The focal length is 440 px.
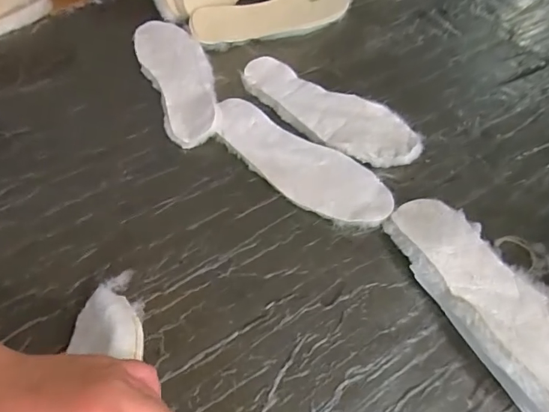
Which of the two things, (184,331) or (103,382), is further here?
(184,331)

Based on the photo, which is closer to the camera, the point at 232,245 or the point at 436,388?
the point at 436,388

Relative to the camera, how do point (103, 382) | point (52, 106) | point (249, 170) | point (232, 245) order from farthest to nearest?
point (52, 106) > point (249, 170) > point (232, 245) > point (103, 382)

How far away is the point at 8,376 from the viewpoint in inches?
9.98

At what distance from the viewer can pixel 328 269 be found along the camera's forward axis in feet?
1.562

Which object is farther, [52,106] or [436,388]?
[52,106]

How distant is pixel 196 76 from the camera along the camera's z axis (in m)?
0.638

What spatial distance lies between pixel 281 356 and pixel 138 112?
0.392m

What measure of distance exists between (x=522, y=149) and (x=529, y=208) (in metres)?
0.099

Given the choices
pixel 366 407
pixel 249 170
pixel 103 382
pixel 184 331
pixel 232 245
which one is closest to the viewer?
pixel 103 382

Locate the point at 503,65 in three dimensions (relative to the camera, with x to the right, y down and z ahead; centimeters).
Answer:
(35.6, -21.9, 68.9)

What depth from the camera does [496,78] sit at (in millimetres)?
672

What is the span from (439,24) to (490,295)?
0.518 meters

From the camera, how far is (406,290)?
46.0 centimetres

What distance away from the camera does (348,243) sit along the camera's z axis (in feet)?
1.624

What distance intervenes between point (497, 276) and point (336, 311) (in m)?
0.163

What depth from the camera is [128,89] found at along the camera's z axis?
647 millimetres

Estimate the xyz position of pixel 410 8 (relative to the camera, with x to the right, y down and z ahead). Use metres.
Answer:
(0.240, -0.350, 0.783)

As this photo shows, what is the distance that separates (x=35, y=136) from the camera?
1.919ft

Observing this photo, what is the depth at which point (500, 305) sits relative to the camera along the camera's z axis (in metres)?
0.425

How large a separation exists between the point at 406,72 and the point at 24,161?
21.76 inches

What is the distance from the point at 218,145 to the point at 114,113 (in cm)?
16.6

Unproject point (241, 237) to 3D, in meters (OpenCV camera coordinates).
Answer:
(-0.037, 0.035, 0.495)
